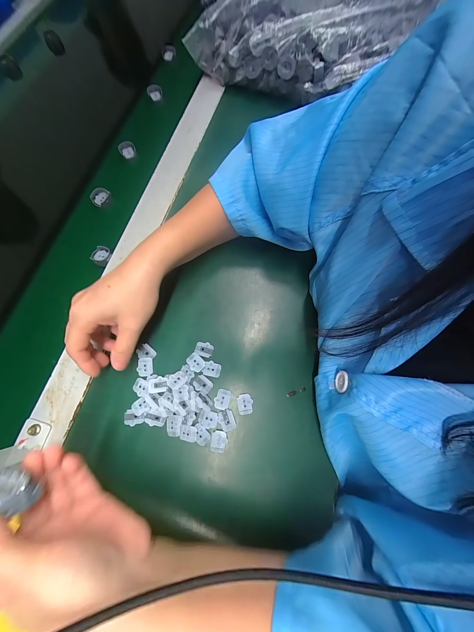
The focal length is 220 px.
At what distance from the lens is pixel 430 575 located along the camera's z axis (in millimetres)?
134

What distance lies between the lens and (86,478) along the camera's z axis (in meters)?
0.19

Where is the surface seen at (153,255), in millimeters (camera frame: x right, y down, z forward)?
(-83, -60, 220)

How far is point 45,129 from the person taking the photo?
2.144 feet

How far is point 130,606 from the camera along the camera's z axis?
0.422 ft

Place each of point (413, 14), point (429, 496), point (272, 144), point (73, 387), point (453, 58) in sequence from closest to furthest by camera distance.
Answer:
point (453, 58) → point (429, 496) → point (272, 144) → point (73, 387) → point (413, 14)

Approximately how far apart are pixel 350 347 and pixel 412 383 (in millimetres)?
57

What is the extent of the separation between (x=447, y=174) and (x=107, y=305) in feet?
0.87

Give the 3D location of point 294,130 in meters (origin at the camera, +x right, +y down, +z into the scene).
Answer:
(0.059, -0.191, 0.228)

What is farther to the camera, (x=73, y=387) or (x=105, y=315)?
(x=73, y=387)

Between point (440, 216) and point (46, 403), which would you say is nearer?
point (440, 216)

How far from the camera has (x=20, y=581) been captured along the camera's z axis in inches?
4.91

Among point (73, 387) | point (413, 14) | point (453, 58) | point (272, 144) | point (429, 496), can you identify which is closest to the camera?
point (453, 58)

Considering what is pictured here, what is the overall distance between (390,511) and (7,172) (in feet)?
3.99

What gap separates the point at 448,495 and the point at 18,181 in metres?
1.23

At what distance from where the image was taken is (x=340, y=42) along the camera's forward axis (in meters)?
0.32

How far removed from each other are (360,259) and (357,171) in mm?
76

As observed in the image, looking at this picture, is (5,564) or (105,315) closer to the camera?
(5,564)

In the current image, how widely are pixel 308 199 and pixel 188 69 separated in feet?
1.45

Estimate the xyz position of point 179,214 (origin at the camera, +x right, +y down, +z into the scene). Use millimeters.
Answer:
(-63, -111, 244)

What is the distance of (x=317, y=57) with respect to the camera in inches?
12.71

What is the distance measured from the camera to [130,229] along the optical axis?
0.32 m

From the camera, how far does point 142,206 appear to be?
1.077 ft
